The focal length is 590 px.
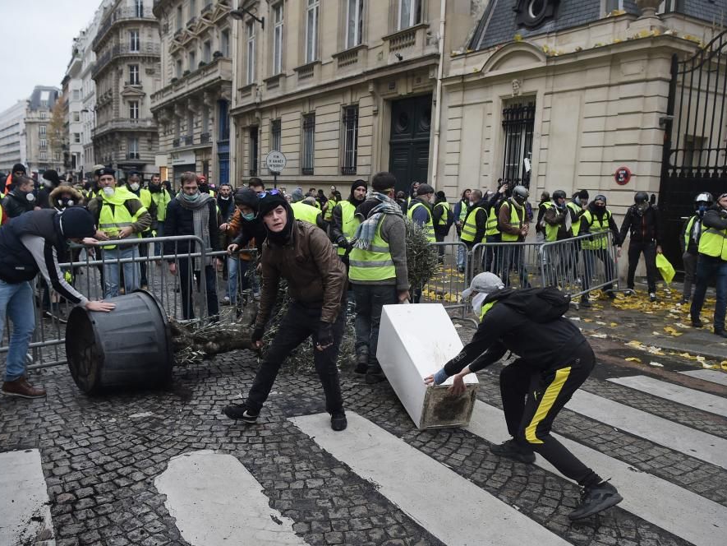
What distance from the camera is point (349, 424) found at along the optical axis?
4600 mm

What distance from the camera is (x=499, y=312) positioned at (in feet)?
11.4

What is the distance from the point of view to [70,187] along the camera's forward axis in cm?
832

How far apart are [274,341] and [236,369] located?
1.64 metres

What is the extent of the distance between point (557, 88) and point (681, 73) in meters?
2.43

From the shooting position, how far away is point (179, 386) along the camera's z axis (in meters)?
5.36

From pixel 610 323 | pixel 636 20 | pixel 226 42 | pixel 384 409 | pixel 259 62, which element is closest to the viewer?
pixel 384 409

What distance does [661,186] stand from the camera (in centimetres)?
1184

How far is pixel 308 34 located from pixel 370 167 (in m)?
7.56

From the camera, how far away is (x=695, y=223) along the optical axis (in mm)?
8788

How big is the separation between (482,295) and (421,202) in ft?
20.0

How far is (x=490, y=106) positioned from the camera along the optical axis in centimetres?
1470

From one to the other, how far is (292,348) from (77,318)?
6.52ft

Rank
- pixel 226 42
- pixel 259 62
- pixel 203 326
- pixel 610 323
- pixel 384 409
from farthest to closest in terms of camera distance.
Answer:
1. pixel 226 42
2. pixel 259 62
3. pixel 610 323
4. pixel 203 326
5. pixel 384 409

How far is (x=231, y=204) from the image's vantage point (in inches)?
384

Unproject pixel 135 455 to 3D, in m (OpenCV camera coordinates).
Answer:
(-1.53, 1.23, 3.93)

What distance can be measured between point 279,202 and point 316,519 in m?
2.05

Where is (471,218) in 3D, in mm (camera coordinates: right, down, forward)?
(1937, -977, 10612)

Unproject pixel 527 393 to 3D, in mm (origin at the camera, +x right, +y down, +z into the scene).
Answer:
(1031, 755, 3733)

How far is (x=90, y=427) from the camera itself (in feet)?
14.4

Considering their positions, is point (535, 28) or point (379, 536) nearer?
point (379, 536)

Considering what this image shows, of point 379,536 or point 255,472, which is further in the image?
point 255,472

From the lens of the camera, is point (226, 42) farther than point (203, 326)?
Yes
